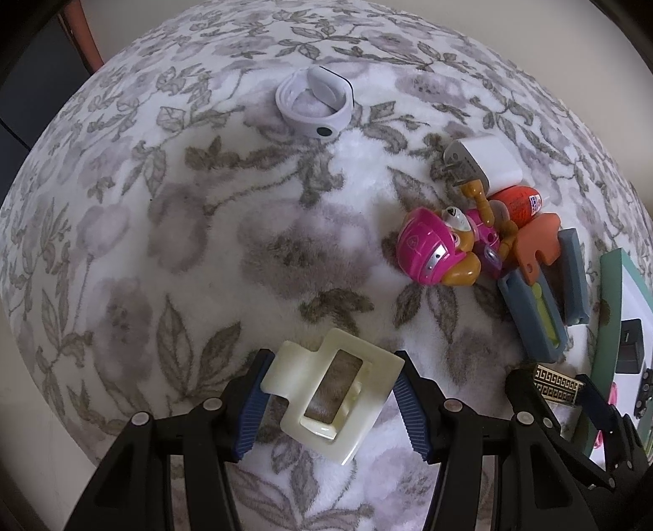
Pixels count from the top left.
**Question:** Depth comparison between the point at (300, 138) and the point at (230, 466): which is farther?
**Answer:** point at (300, 138)

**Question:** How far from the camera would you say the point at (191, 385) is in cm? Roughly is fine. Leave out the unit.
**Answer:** 11

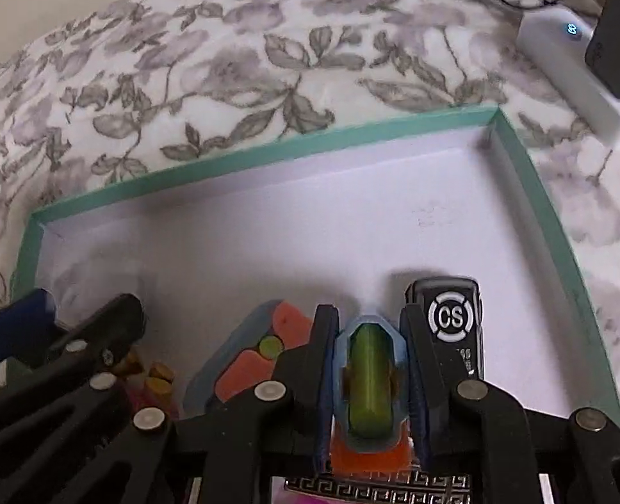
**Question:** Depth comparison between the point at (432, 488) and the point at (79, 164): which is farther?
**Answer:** point at (79, 164)

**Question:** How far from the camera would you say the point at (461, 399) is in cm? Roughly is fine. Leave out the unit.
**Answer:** 7

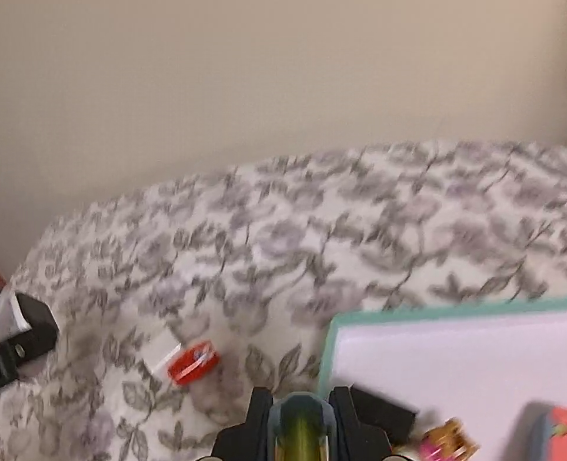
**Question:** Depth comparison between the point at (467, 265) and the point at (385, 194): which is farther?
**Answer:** point at (385, 194)

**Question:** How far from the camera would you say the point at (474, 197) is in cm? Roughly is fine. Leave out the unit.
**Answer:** 38

